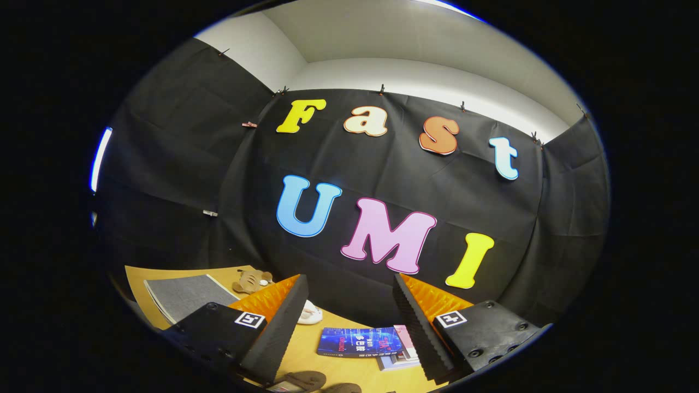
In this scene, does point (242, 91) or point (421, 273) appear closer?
point (421, 273)

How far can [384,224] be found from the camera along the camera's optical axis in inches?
29.66

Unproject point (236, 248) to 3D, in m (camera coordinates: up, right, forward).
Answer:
(-0.344, -0.789, 0.974)

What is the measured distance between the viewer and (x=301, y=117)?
994mm

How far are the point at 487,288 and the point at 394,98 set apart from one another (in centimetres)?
127.4

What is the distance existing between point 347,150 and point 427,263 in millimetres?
711

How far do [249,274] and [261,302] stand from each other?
790 millimetres

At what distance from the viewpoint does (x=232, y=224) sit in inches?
39.20

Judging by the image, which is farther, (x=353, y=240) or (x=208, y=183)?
(x=208, y=183)

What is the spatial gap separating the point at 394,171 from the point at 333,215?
36.0 cm

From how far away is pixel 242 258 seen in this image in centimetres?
95.8

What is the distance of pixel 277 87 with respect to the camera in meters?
1.173

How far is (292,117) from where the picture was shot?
101.2 cm

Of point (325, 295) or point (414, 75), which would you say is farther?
point (414, 75)

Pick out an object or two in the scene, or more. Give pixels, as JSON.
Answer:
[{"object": "table", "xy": [349, 367]}]

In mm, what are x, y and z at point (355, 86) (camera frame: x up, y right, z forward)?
(927, 9, 986)

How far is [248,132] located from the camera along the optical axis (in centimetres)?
108.7

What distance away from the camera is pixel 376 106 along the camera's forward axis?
875 mm
